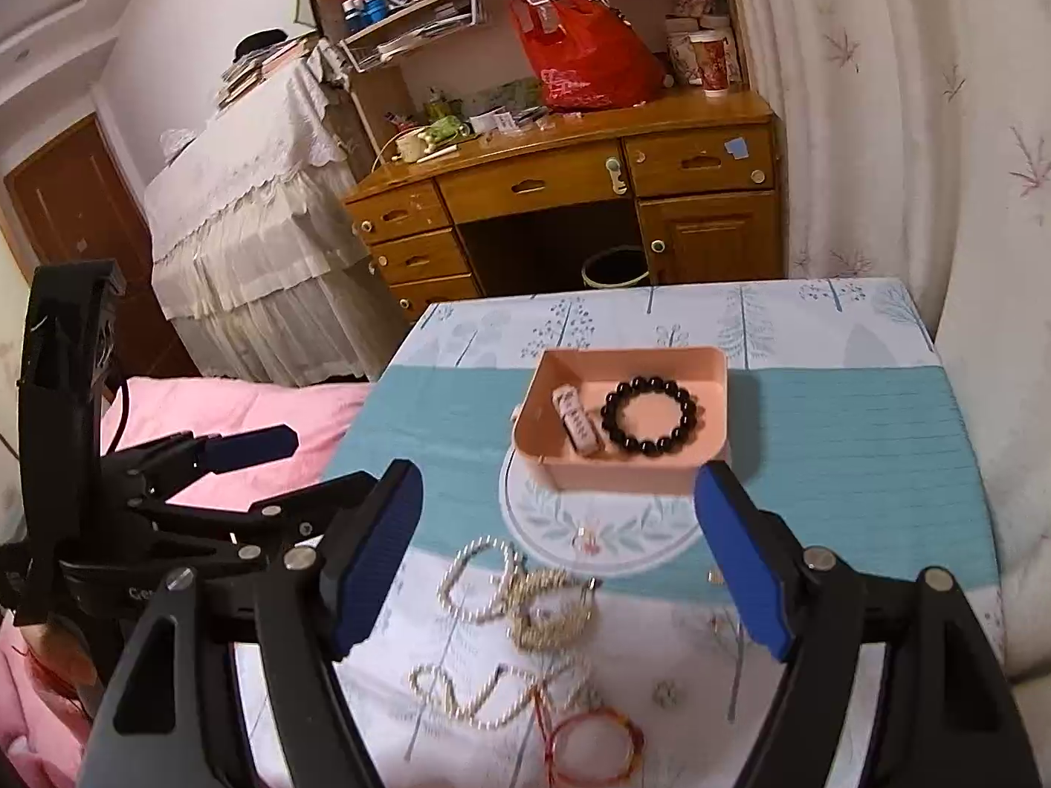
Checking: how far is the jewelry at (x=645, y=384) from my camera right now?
From where the picture was taken, the jewelry at (x=645, y=384) is about 16.9 inches away.
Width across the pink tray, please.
The pink tray is roughly 7.4 inches across.
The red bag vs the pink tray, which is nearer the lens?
Looking at the red bag and the pink tray, what sits nearer the lens is the pink tray.
